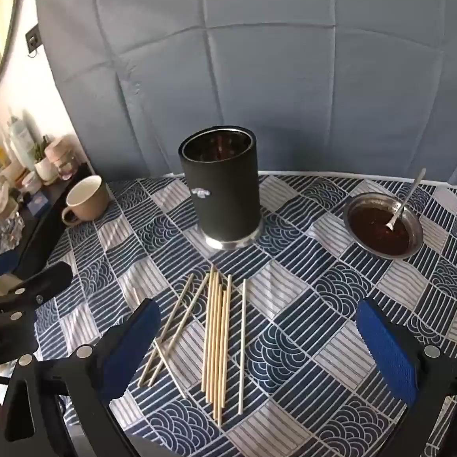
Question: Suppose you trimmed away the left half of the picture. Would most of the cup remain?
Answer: no

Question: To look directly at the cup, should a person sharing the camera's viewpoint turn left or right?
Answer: left

